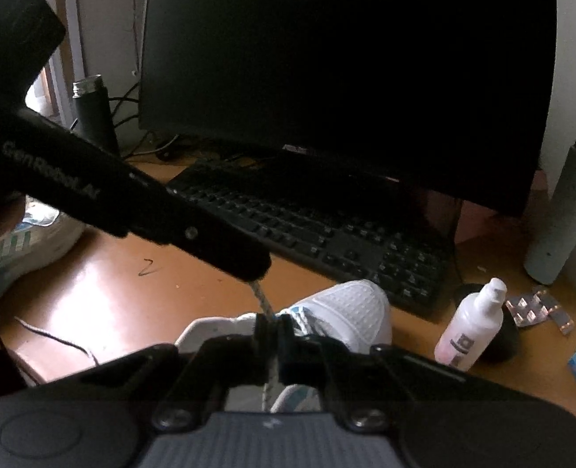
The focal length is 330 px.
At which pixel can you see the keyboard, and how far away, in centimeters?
(317, 231), 41.3 centimeters

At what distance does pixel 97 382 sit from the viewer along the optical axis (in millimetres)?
62

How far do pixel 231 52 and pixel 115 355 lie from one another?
37.1cm

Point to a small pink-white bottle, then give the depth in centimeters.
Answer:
(471,324), 23.8 centimeters

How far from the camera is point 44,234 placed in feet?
1.190

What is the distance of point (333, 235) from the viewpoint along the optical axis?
407 mm

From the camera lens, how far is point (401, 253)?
38.0cm

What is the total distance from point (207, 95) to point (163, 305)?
10.66 inches

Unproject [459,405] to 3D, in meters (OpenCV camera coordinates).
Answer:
(0.036, 0.035, 0.055)

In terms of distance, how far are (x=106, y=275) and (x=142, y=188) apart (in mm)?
343

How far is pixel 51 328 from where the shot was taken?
0.985 ft

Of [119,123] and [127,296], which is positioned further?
[119,123]

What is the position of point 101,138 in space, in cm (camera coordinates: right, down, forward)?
(-31.9, -16.7, 48.9)

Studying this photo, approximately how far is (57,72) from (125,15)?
0.197 metres

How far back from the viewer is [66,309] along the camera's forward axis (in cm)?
32.4

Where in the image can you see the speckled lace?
[262,295]

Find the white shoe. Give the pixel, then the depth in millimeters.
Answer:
(343, 311), 264 millimeters

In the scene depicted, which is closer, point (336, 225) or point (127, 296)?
point (127, 296)

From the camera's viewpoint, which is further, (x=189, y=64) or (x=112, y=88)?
(x=112, y=88)

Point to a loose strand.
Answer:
(50,335)

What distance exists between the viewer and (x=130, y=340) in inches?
11.85

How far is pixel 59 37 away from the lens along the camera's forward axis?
0.377 feet

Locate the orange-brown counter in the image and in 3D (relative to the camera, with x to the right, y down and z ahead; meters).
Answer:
[105,284], at (-0.225, 0.062, 0.361)
